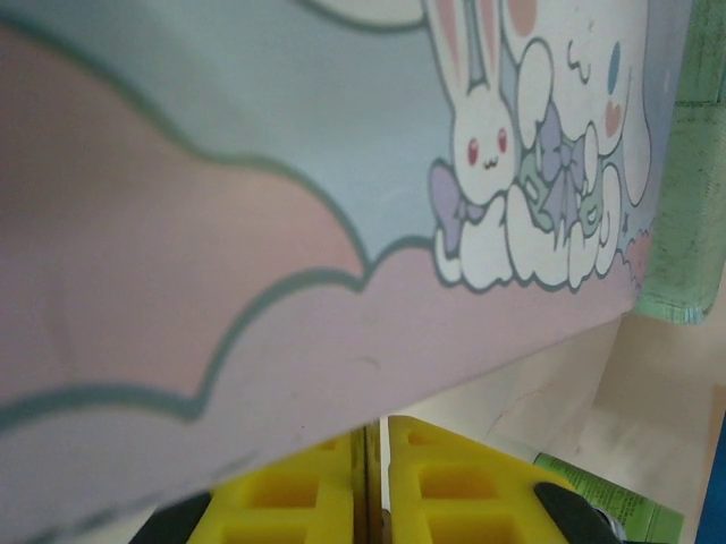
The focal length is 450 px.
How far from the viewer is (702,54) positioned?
0.190 metres

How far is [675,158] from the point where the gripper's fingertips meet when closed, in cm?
22.4

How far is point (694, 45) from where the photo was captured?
190 millimetres

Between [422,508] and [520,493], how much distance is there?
0.55 inches

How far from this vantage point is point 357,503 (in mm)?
62

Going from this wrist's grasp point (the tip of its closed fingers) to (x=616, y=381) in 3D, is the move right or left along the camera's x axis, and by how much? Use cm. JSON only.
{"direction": "right", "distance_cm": 35.1}

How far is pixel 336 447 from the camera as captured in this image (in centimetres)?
7.4

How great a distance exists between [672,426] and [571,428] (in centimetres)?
19.4

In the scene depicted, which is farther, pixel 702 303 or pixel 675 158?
pixel 702 303

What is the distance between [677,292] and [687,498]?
1.249 ft

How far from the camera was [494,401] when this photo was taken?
28.0 cm

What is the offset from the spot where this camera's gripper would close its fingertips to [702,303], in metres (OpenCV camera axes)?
(0.228, -0.012, 0.206)

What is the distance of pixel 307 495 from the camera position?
0.211ft

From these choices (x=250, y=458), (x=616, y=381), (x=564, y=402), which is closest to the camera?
(x=250, y=458)

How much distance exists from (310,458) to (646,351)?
0.690 metres

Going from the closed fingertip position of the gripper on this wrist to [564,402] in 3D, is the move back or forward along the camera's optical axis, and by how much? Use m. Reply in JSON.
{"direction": "forward", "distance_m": 0.330}

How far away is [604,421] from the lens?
1.966 feet

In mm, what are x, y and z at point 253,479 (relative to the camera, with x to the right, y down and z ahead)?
(-16, 30, 64)

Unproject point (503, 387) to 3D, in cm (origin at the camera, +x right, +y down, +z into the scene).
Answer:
(9.0, 7.6, 28.7)

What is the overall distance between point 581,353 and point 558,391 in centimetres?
6.0

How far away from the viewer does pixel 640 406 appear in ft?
1.934

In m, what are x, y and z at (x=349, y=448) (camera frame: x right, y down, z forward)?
(-0.002, 0.030, 0.074)

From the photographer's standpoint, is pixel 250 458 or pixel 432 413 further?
pixel 432 413

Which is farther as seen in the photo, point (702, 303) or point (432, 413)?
point (702, 303)

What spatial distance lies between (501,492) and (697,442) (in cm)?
64.6

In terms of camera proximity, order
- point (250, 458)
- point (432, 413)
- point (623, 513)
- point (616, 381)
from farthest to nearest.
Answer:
point (616, 381), point (623, 513), point (432, 413), point (250, 458)

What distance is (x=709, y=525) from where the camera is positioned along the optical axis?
499 millimetres
